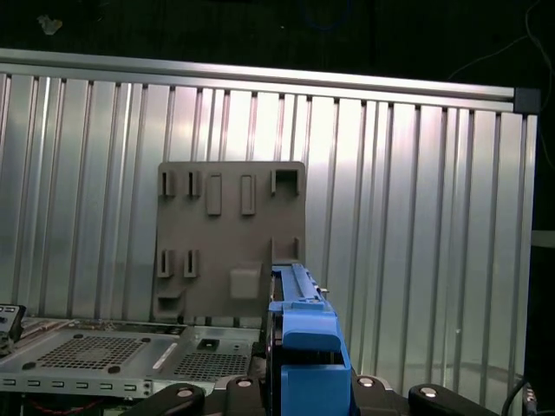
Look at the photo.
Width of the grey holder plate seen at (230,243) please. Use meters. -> The width across the grey holder plate seen at (230,243) works out to 0.21 m.
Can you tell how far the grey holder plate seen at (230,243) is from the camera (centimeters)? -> The depth of the grey holder plate seen at (230,243) is 48 cm.
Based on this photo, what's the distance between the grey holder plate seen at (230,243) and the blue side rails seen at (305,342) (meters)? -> In the real scene, the grey holder plate seen at (230,243) and the blue side rails seen at (305,342) are separated by 0.38 m, point to point.
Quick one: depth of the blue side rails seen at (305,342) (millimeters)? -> Looking through the camera, the blue side rails seen at (305,342) is about 107 mm away.
